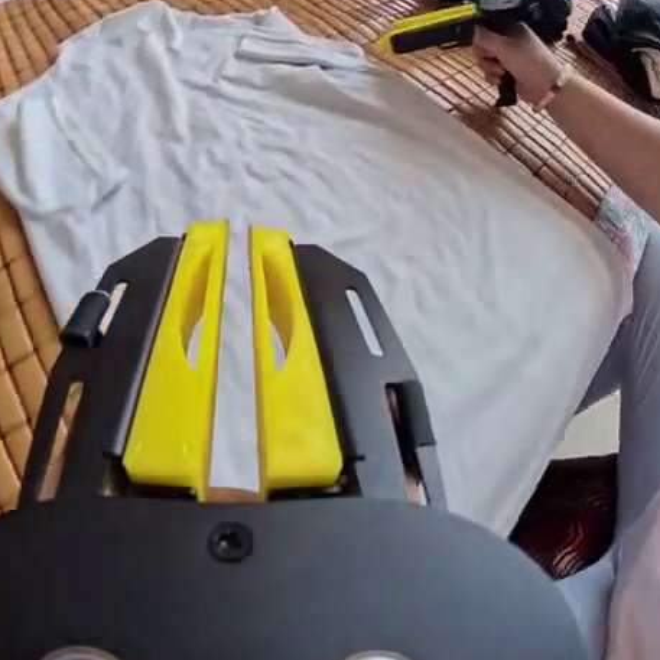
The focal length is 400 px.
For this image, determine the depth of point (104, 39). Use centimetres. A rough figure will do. 40 centimetres
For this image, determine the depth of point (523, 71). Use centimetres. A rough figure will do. 38 centimetres
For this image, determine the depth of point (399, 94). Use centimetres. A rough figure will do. 44 centimetres
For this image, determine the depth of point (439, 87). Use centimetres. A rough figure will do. 47 centimetres
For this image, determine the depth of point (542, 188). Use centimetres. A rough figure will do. 42 centimetres
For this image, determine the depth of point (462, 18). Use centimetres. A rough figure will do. 36 centimetres
